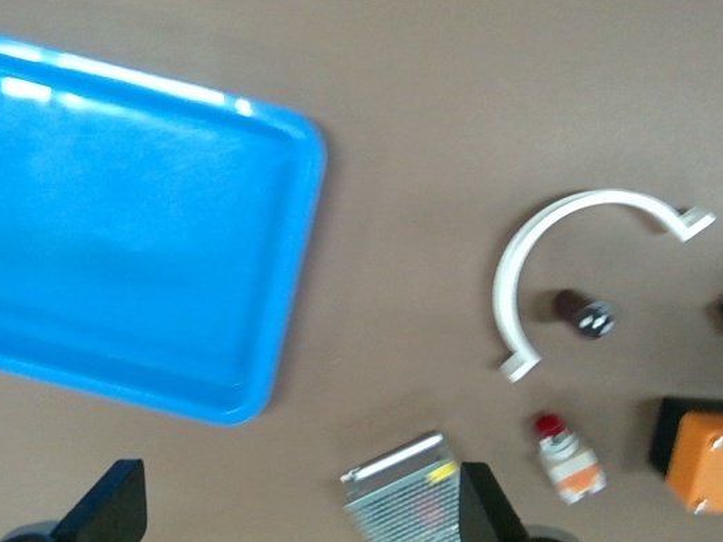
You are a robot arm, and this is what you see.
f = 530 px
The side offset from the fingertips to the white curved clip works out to 28.5 cm to the right.
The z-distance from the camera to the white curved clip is 41.5 cm.
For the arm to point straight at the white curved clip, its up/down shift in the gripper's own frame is 9.0 cm up.
